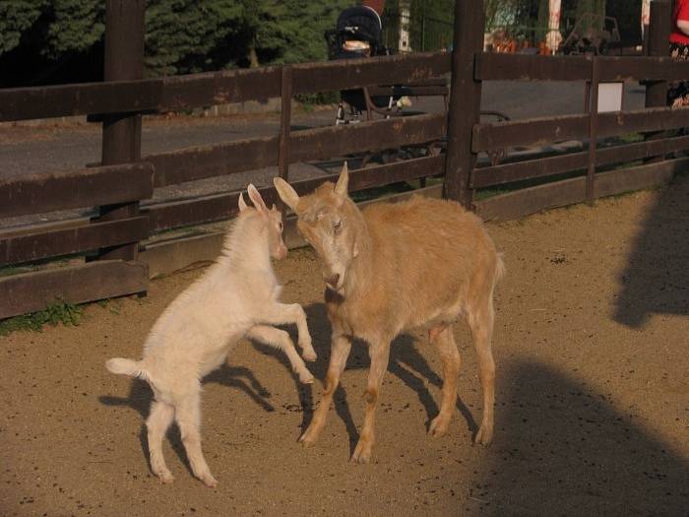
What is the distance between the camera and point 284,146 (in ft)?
30.2

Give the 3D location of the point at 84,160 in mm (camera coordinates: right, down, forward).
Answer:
(-3247, -1228, 14734)

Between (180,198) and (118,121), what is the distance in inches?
158

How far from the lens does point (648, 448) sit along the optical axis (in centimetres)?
602

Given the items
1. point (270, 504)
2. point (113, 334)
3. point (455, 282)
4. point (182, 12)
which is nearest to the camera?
point (270, 504)

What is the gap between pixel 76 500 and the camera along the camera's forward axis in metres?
5.12

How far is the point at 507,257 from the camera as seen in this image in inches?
398

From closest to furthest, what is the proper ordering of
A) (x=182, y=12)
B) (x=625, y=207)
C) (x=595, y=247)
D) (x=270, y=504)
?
(x=270, y=504), (x=595, y=247), (x=625, y=207), (x=182, y=12)

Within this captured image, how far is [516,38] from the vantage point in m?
38.0

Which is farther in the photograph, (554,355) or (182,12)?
(182,12)

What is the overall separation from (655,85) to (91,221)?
8.21 meters

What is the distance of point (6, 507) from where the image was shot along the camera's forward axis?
501 centimetres

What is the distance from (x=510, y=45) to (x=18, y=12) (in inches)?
897

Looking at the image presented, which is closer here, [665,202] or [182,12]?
[665,202]

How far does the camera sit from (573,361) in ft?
24.5

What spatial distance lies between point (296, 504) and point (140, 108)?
12.0 ft

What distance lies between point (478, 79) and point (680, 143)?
14.4 ft

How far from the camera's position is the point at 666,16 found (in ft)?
46.1

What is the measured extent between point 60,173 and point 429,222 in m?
2.50

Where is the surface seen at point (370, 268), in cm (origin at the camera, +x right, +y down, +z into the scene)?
(13, 5, 589)

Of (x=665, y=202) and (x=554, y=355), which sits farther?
(x=665, y=202)

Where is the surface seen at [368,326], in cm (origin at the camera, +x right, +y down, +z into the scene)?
(12, 34, 586)

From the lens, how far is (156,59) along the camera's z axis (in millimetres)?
19594
